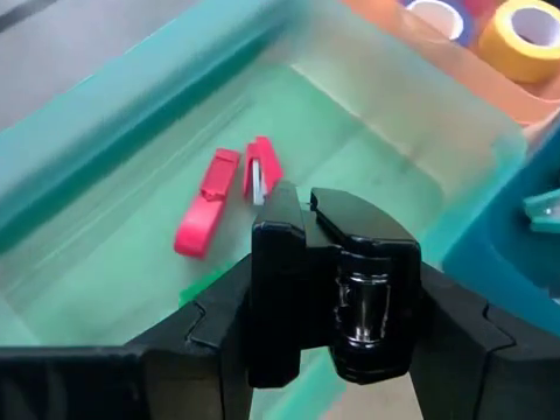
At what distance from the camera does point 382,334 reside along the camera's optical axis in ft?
0.247

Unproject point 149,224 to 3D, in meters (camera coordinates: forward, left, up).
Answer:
(0.231, 0.079, -0.009)

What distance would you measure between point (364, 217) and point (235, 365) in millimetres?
45

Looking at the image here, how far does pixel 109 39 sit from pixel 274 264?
0.944 feet

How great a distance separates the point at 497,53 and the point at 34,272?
0.343 metres

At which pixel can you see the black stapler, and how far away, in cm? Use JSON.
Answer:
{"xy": [331, 280], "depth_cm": 7.8}

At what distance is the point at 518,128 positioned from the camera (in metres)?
0.186

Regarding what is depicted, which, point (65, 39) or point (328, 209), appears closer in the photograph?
point (328, 209)

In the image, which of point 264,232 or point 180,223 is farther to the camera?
point 180,223

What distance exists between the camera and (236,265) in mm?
97

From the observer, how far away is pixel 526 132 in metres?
0.187

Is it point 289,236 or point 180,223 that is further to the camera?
point 180,223

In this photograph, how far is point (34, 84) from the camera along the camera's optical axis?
271 millimetres

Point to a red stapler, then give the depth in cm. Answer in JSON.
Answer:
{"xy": [223, 201], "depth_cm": 22.5}

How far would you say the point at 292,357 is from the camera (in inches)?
3.03

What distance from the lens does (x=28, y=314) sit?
0.685 feet

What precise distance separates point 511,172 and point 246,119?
0.541 feet

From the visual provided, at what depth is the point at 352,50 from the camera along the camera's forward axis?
235 mm

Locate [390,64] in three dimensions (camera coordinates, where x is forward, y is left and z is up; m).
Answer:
(0.222, -0.065, 0.086)
